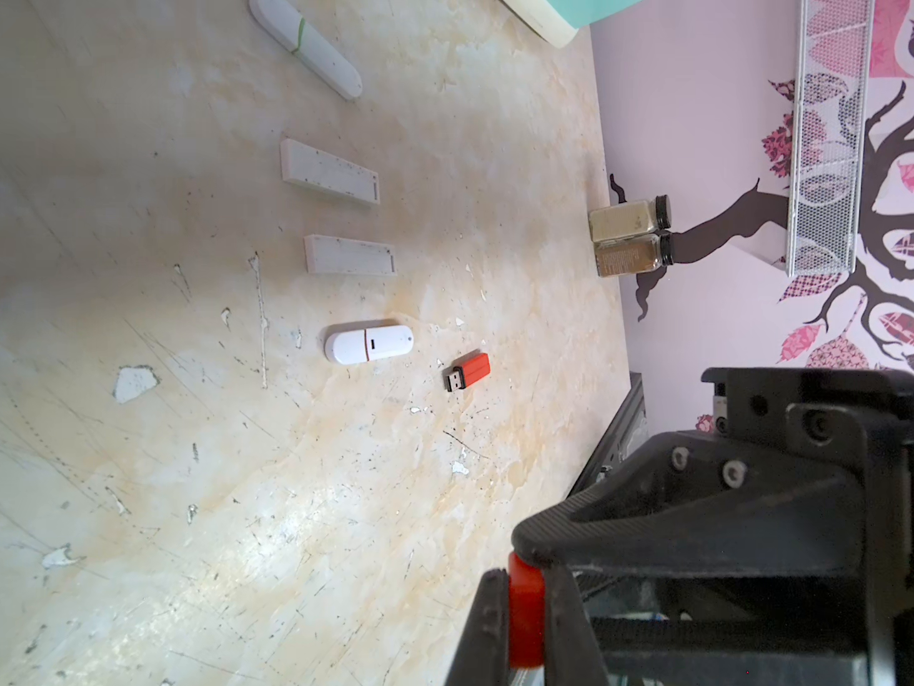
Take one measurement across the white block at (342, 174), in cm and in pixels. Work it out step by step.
Real span ≈ 5.4 cm
Edges: (280, 158), (377, 183)
Apparent span = sqrt((377 - 280)^2 + (183 - 158)^2) = 100 px
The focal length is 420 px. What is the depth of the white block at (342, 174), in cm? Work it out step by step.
Distance = focal length * real span / apparent span = 420 * 5.4 / 100 = 22.7 cm
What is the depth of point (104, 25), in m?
0.149
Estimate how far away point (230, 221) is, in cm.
18.3
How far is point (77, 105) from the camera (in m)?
0.142
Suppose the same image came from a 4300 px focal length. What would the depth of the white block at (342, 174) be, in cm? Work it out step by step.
Distance = focal length * real span / apparent span = 4300 * 5.4 / 100 = 232.2 cm
